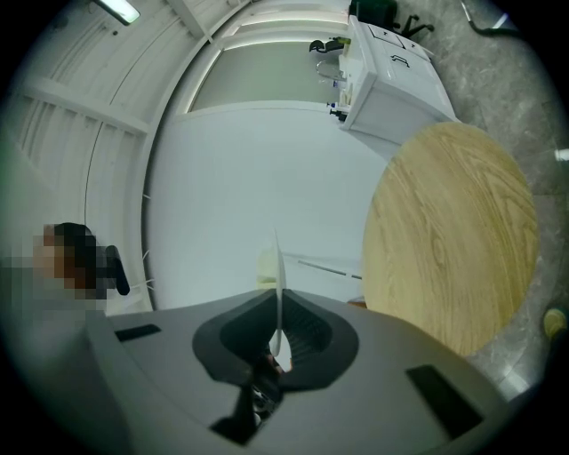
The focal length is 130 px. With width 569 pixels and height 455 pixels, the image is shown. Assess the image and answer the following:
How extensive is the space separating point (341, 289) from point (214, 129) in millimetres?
1668

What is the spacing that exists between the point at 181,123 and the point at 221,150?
69.8 cm

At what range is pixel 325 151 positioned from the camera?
0.862 meters

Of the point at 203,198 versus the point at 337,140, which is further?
the point at 203,198

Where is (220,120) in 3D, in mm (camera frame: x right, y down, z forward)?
(-566, -902, 924)

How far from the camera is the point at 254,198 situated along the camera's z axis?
94.6 centimetres

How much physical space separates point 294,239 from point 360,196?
21.72 inches

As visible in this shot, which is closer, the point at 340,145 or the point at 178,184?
the point at 340,145

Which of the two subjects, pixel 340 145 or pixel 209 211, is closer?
pixel 340 145

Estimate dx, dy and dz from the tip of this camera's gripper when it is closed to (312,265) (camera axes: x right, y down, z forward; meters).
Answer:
(0.199, 0.237, 0.827)

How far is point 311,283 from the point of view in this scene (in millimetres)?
945

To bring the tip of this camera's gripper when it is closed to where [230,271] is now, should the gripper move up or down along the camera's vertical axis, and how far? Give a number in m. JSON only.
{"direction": "down", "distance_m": 0.325}

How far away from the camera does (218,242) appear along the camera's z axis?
1.010m

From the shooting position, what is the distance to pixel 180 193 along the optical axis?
1.022 m

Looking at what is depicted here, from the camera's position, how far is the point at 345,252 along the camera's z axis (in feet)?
2.963

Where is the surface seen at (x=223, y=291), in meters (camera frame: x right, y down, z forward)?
(-0.542, 0.587, 1.048)

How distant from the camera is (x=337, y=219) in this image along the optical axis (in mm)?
894

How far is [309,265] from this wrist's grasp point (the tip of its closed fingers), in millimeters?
881

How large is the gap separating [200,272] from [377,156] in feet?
5.673

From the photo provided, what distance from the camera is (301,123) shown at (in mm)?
860

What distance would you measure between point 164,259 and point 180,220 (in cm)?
51.7

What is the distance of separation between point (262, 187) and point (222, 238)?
50.7 centimetres

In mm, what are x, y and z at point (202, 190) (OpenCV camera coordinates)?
(-686, -282, 991)

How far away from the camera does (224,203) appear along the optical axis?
38.41 inches

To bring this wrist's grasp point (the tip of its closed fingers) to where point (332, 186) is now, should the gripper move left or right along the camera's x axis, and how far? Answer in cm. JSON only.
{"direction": "right", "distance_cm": 32.4}
